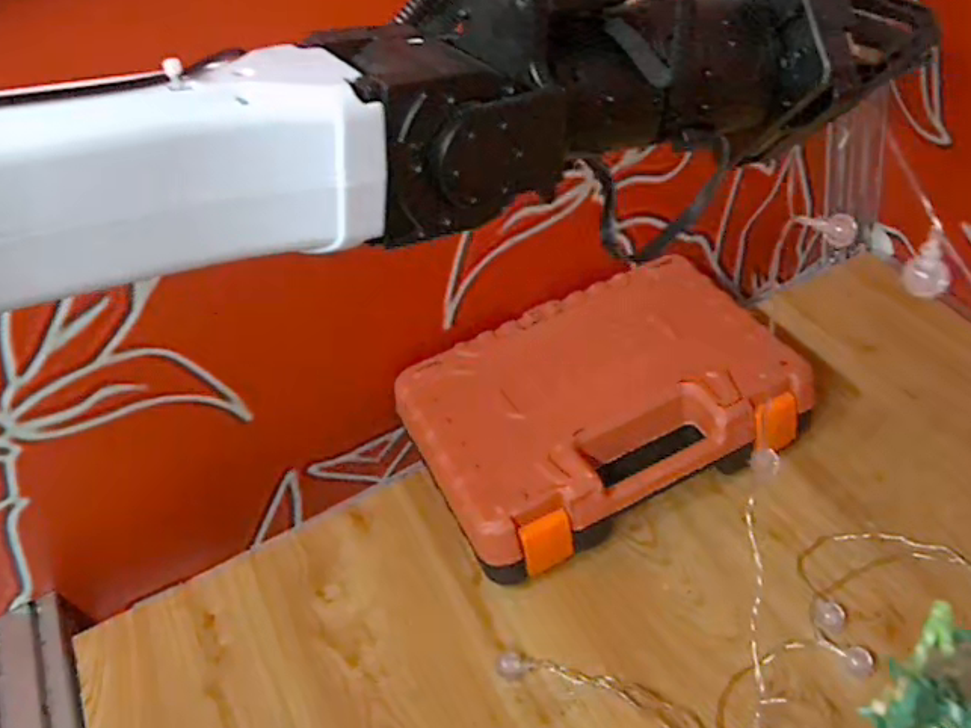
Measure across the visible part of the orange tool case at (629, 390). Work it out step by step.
Actual span ~ 26.9 cm
Endpoints: (441, 488), (761, 322)
Apparent span = sqrt((761 - 441)**2 + (488 - 322)**2) = 360 px
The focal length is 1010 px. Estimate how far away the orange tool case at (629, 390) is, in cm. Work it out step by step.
Depth = focal length * actual span / apparent span = 1010 * 26.9 / 360 = 75.5 cm
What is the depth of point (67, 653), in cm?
69.7
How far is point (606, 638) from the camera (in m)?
0.647
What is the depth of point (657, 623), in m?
0.651
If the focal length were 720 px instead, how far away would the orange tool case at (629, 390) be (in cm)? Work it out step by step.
Depth = focal length * actual span / apparent span = 720 * 26.9 / 360 = 53.8 cm
